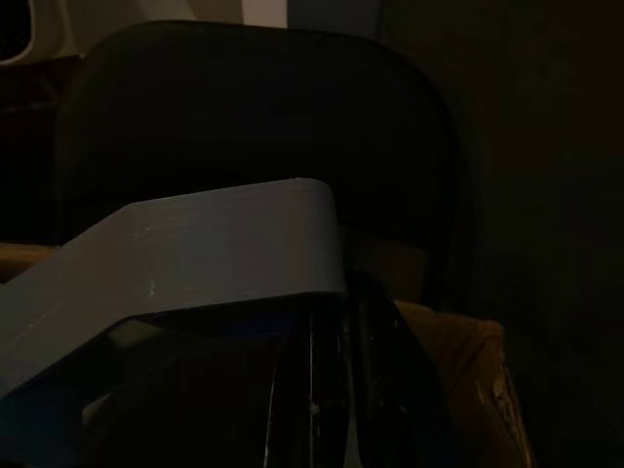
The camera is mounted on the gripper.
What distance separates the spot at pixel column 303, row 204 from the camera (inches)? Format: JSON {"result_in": 3.5}
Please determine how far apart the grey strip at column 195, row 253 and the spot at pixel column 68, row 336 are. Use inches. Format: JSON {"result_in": 1.3}
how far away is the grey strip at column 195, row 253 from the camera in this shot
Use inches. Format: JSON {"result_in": 3.3}
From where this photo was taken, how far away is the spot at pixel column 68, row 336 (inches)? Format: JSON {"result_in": 3.3}
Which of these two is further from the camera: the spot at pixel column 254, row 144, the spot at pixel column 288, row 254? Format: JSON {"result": "spot at pixel column 254, row 144"}
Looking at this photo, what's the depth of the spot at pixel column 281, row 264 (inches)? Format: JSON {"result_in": 3.2}
